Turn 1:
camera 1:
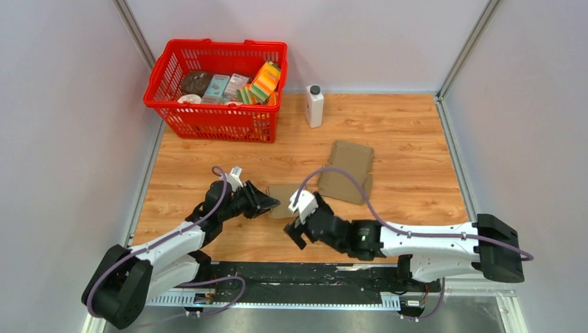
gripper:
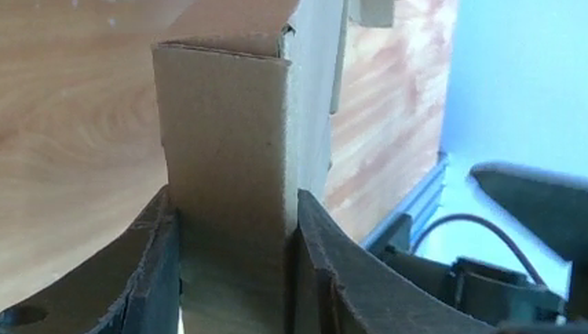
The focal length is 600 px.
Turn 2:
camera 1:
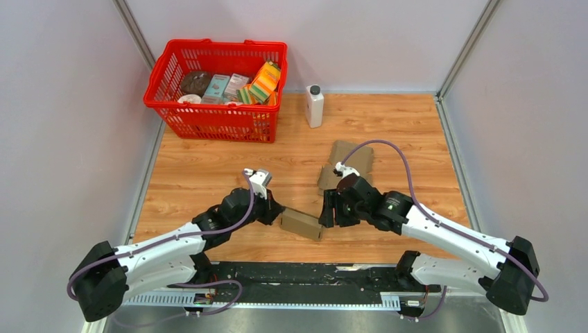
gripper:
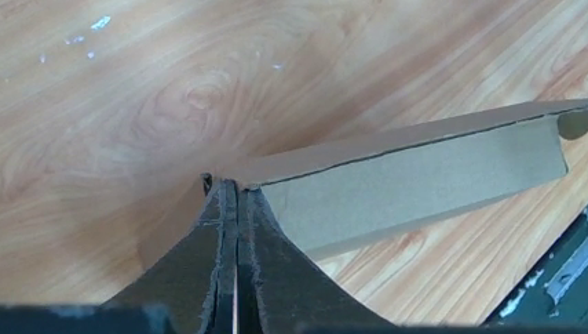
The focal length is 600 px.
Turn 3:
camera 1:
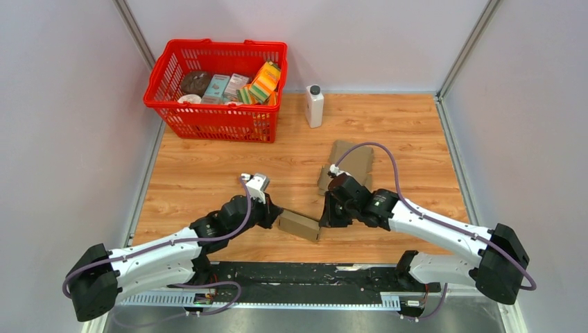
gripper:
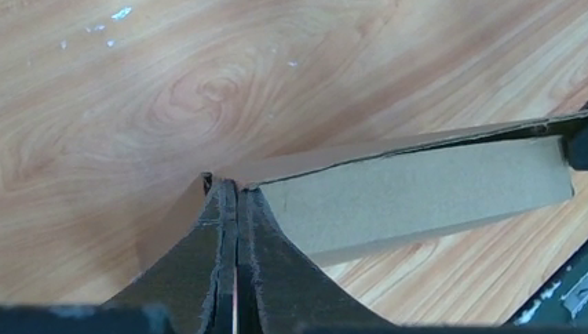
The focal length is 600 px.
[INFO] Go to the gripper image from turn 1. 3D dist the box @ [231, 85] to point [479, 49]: 70.6 cm
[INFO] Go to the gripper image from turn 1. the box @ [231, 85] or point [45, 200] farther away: point [45, 200]
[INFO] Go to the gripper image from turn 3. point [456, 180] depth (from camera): 18.5 cm
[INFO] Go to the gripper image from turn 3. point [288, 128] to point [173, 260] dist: 16.9 cm
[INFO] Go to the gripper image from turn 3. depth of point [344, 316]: 7.9 cm
